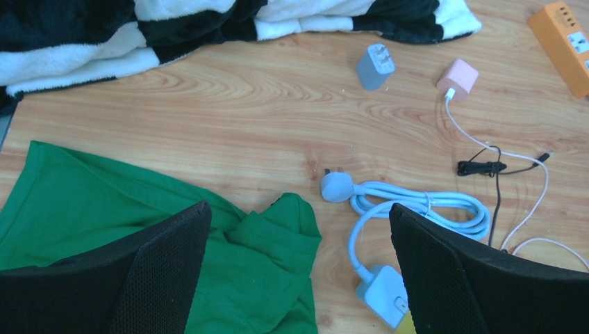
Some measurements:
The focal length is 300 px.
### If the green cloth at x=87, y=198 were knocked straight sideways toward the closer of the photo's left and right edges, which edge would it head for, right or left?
Left

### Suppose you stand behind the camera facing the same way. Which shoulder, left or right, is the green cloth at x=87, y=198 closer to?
Left

